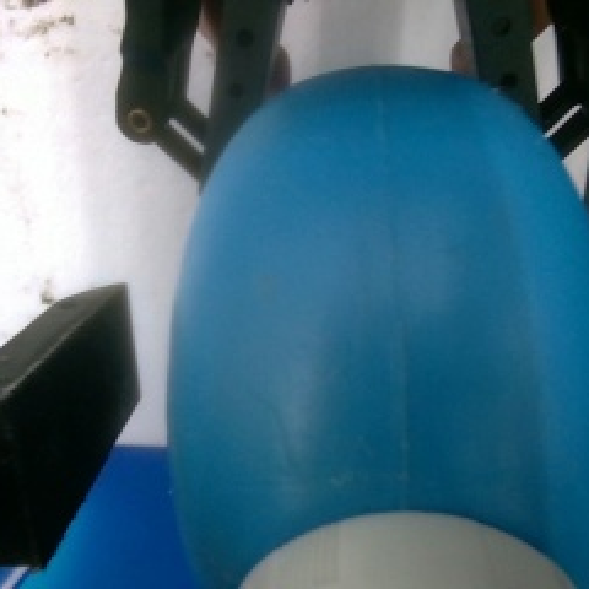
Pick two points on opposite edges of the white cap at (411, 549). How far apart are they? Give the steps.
Actual span ≈ 2.9 cm
Edge pixels: (273, 549), (538, 549)
Span in pixels = 538 − 273 = 265 px
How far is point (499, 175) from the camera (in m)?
0.065
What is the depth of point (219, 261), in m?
0.068
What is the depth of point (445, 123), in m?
0.069
